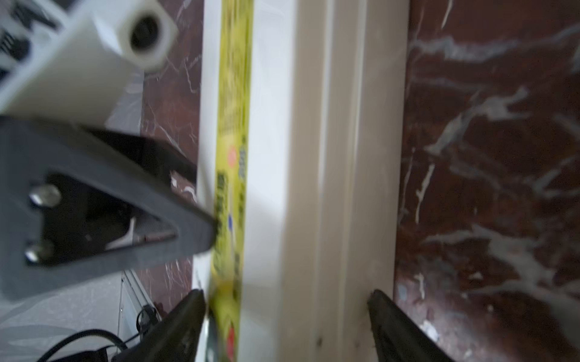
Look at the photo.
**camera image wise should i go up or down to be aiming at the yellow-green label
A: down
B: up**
B

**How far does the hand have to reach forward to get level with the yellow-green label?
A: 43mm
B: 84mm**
A

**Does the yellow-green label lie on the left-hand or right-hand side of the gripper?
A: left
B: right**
A

